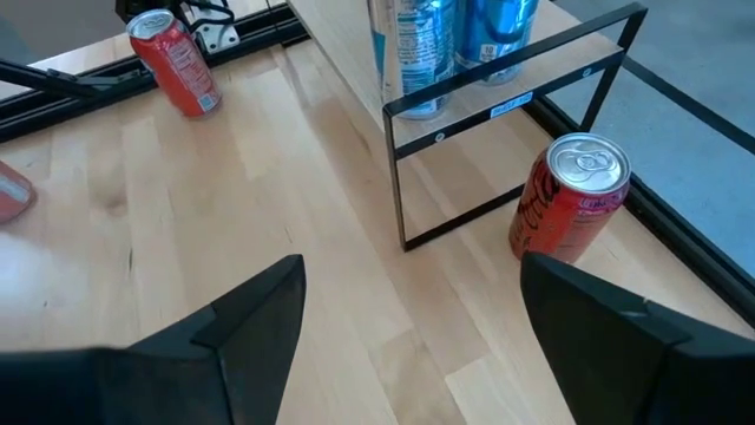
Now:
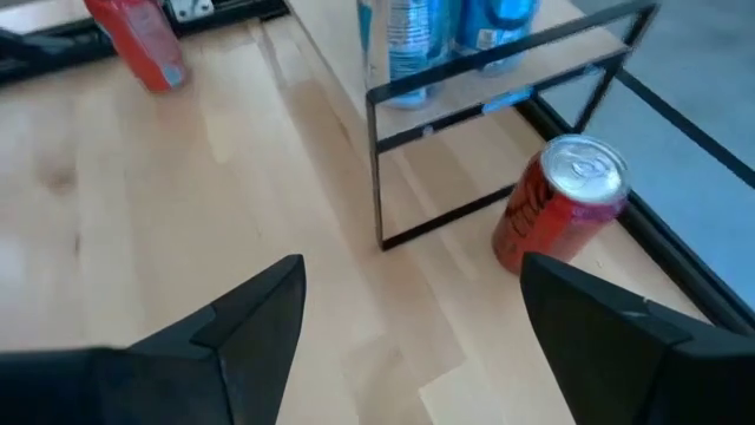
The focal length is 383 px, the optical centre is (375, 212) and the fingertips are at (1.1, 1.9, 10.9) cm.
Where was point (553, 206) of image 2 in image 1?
[560, 199]
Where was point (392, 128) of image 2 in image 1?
[407, 137]
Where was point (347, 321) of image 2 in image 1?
[375, 318]
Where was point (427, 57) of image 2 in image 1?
[435, 72]
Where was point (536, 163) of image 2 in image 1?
[542, 161]
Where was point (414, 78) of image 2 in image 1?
[425, 92]
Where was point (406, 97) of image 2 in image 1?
[419, 109]
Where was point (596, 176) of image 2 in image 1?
[599, 169]
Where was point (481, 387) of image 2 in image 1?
[505, 376]
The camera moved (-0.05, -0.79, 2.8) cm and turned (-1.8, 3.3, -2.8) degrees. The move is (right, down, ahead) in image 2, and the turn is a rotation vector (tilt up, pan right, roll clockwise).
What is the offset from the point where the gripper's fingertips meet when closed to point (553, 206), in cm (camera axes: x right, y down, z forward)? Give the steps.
Match in image 1: (560, 199)
Lens distortion: small
Corrected for the turn = (560, 199) rotated by (1.8, -3.3, 2.8) degrees = (534, 196)
Shift in x = 534 − 553 = -19 px
Pixels from centre = 534 − 375 = 159 px
Depth = (focal length × move right − pixels from centre × move ahead) / shift = (383 × (-0.05) − 159 × 2.8) / (-19) = (-19.15 − 445.2) / (-19) = -464.35 / (-19) = 24.4 cm
Right of the camera = (x − centre x) × depth / focal length = (553 − 375) × 24.4 / 383 = 11.3 cm
Down from the camera = (y − centre y) × depth / focal length = (206 − 212) × 24.4 / 383 = -0.4 cm
Offset = (right, down, depth) − fingertips = (11.3, -0.4, 24.4) − (1.1, 1.9, 10.9) = (10.2, -2.3, 13.5) cm
Between the fingers? no
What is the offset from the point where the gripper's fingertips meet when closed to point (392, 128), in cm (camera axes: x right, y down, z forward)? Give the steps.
Match in image 1: (407, 137)
Lens distortion: small
Corrected for the turn = (407, 137) rotated by (1.8, -3.3, 2.8) degrees = (389, 126)
Shift in x = 389 − 392 = -3 px, too small to triangulate
Depth by eye ≈ 23.0 cm
Right of the camera = (x − centre x) × depth / focal length = (392 − 375) × 23.0 / 383 = 1.0 cm
Down from the camera = (y − centre y) × depth / focal length = (128 − 212) × 23.0 / 383 = -5.0 cm
Offset = (right, down, depth) − fingertips = (1.0, -5.0, 23.0) − (1.1, 1.9, 10.9) = (-0.1, -6.9, 12.1) cm
Between the fingers? no
